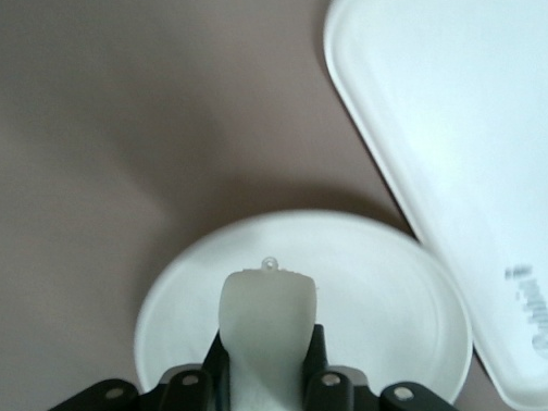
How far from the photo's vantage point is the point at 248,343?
135mm

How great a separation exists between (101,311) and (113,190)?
8.2 centimetres

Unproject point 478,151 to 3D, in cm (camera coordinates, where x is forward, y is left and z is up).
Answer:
(21.7, -10.9, 2.9)

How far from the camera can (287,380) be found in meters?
0.132

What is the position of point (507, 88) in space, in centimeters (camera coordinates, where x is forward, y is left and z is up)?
(20.4, -11.7, 5.9)

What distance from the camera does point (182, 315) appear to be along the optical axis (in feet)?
0.821

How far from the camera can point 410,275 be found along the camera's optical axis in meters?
0.240

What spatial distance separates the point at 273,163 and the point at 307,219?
0.035 m

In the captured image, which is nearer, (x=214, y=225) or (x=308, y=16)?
(x=308, y=16)

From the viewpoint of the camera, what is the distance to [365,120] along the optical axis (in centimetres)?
21.2

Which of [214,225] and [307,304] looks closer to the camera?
[307,304]

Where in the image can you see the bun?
[262,341]

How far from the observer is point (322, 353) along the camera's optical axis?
0.136 m

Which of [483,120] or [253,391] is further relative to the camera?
[483,120]

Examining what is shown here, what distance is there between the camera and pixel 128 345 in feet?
0.896

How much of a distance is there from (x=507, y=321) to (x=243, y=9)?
0.242 m

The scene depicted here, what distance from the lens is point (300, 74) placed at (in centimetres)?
20.6

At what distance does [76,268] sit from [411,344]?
209mm
